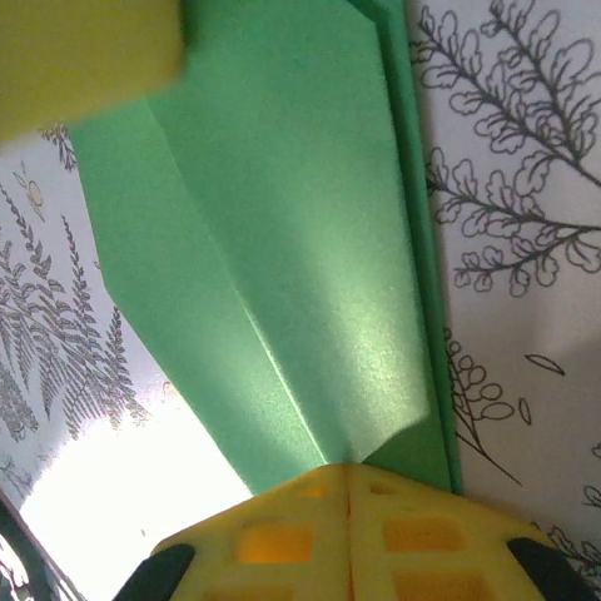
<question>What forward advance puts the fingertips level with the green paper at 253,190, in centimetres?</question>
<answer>Moving straight along its axis, the tool tip reaches the level of the green paper at 253,190 after 1.2 centimetres.</answer>
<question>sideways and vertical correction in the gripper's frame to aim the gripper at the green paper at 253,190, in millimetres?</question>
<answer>To center the green paper at 253,190 on the tool axis, the gripper moves 16 millimetres left and 54 millimetres up.</answer>
